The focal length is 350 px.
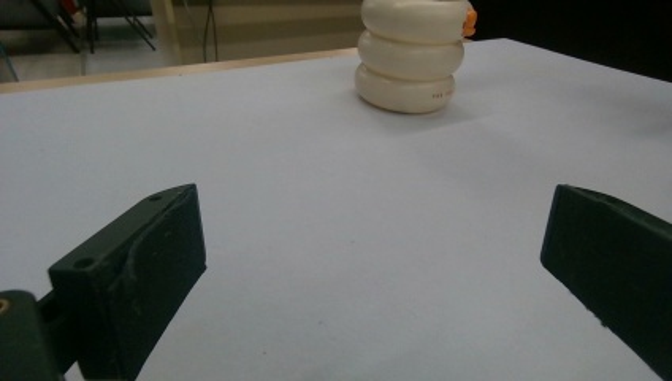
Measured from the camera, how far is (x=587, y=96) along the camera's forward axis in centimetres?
42.0

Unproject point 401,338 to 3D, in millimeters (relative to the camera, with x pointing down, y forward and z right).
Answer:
(63, 147, 28)

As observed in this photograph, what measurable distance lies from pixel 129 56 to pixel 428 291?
3.188m

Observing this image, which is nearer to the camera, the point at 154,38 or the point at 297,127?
the point at 297,127

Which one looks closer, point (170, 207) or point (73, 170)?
point (170, 207)

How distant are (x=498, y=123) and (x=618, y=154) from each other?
102 mm

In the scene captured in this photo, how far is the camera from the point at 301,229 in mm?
197

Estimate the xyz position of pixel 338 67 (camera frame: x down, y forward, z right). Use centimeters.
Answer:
(-16.0, 44.7, 0.3)

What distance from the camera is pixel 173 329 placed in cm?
14.3

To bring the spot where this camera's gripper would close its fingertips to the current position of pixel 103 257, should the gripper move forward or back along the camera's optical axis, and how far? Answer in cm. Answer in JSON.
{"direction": "back", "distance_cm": 5.2}

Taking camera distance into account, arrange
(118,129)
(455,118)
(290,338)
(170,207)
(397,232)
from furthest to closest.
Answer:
(455,118) > (118,129) > (397,232) > (290,338) > (170,207)

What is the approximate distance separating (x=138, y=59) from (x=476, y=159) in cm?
300.0

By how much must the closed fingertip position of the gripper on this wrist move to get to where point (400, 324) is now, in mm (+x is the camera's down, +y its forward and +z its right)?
(57, 40, 18)

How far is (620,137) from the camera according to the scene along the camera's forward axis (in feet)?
1.075

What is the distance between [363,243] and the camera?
0.191 meters

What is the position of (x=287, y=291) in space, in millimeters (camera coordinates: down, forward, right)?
(47, 162, -23)

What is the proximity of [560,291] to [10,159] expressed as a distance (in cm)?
34.6

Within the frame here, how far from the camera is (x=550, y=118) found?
1.165 feet

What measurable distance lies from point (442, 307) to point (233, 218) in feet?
0.403

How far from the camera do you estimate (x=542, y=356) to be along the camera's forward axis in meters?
0.144

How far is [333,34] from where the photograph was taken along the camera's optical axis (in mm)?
1659

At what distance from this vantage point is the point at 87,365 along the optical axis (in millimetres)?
61

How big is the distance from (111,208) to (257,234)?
0.088 meters

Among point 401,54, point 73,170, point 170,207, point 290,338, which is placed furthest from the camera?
point 401,54

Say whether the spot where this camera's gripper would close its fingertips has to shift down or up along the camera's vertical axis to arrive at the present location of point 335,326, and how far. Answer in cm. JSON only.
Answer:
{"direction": "down", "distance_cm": 5.7}

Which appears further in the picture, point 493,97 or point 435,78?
point 493,97

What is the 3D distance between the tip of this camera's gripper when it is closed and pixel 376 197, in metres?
0.115
